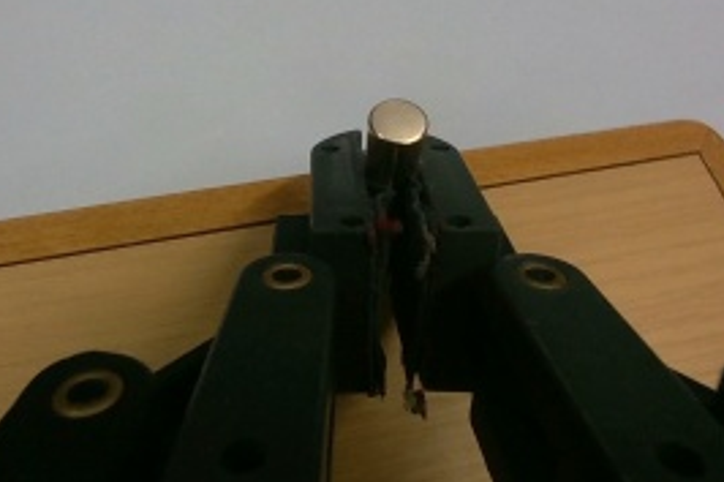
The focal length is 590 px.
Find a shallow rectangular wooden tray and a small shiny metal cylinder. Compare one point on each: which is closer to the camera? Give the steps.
Shallow rectangular wooden tray: pixel (619, 232), depth ~ 13.0 cm
Small shiny metal cylinder: pixel (396, 129), depth ~ 8.3 cm
Compare the depths: 8.3 < 13.0
Answer: small shiny metal cylinder
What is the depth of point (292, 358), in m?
0.056
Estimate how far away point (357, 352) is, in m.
0.074
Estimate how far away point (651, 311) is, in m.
0.113
